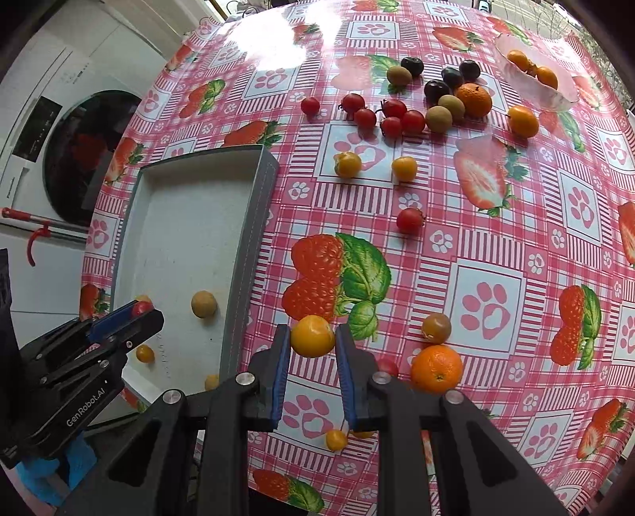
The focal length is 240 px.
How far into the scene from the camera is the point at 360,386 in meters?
0.074

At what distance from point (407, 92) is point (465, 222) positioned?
152 mm

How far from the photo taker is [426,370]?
14.1 cm

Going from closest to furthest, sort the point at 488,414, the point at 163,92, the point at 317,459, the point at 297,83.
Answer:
the point at 488,414 < the point at 317,459 < the point at 297,83 < the point at 163,92

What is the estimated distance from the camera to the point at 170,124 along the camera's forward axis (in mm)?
297

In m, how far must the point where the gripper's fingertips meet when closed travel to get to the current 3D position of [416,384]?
0.084

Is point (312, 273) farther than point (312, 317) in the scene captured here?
Yes

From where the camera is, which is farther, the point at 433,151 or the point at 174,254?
the point at 174,254

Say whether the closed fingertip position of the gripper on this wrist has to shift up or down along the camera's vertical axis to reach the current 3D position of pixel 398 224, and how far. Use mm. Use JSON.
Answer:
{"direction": "up", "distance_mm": 72}

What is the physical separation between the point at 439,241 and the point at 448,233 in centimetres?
1.1

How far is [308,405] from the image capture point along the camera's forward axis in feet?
0.623

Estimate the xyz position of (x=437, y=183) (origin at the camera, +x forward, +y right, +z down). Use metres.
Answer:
(0.178, 0.106, -0.074)

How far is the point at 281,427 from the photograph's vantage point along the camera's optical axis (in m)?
0.194

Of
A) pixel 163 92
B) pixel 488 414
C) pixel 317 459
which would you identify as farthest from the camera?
pixel 163 92

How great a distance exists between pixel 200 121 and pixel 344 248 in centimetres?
27.8

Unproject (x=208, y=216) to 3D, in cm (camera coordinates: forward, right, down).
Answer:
(23.8, -10.9, -5.7)

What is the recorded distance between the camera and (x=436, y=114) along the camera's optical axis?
161 mm

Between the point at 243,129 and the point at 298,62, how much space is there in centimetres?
12.8

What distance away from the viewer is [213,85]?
0.283 m

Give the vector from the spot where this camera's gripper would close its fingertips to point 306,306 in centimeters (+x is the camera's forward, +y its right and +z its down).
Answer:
(7.1, -0.6, -0.7)

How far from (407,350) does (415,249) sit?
7.9 centimetres

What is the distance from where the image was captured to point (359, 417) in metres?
0.062

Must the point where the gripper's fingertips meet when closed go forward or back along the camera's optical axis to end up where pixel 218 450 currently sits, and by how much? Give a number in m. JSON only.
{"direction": "back", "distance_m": 0.086}

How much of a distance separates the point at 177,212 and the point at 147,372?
21.3 centimetres

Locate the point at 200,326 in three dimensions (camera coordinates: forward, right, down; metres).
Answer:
(0.226, -0.113, 0.056)

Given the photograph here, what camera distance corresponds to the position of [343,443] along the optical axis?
0.164m
